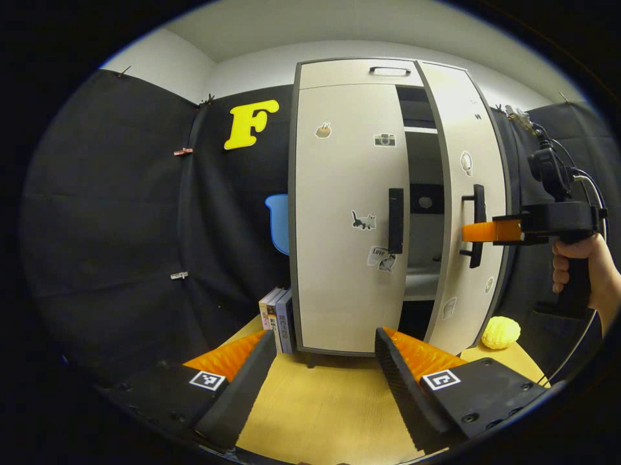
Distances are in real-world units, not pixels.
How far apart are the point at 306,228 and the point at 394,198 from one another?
20.9 centimetres

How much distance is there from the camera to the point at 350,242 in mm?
449

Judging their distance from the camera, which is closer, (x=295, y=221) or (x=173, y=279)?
(x=295, y=221)

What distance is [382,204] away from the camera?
0.419 meters

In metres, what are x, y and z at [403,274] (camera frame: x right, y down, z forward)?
(0.209, 0.108, 0.421)

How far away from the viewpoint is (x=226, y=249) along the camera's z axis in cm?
97.6

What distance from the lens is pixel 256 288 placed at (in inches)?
38.82

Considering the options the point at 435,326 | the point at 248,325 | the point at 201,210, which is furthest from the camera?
the point at 201,210

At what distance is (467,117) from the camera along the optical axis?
0.304 meters

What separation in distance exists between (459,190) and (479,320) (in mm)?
393

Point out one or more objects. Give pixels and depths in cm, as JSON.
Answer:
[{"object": "shoe cabinet", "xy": [352, 214], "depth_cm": 44.0}]

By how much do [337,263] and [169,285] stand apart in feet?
2.969

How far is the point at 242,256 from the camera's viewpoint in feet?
3.182

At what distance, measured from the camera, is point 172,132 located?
0.790m

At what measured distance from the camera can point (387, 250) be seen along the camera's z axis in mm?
427

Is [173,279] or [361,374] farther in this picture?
[173,279]

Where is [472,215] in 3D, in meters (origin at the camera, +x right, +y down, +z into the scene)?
(0.325, -0.041, 0.323)

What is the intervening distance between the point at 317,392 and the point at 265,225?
79.1 centimetres
